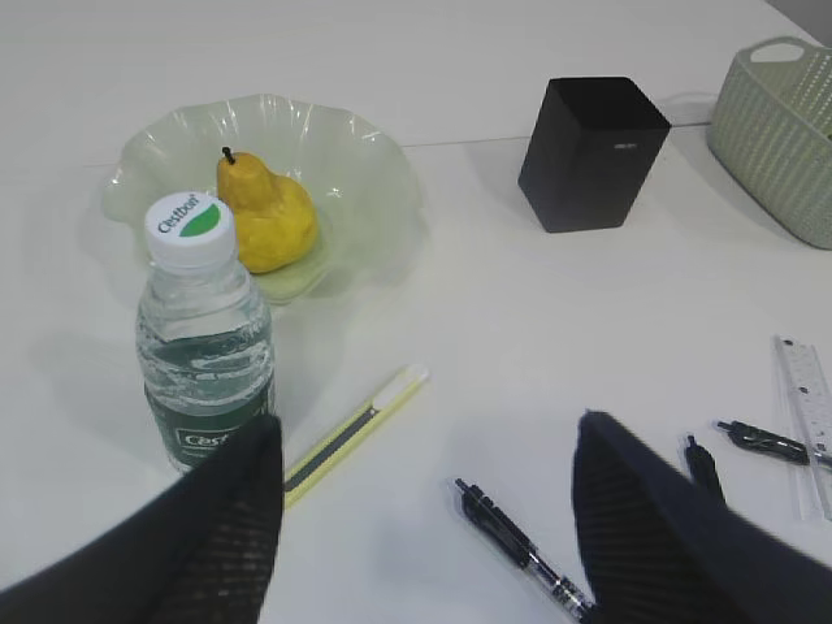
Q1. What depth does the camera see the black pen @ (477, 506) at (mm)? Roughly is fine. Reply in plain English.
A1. It's about 360 millimeters away.

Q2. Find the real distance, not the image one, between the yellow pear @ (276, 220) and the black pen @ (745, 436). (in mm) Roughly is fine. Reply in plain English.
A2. My estimate is 338 millimeters.

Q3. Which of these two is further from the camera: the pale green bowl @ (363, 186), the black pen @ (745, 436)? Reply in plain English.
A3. I'd go with the pale green bowl.

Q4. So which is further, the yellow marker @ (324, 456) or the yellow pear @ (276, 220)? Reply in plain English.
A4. That's the yellow pear.

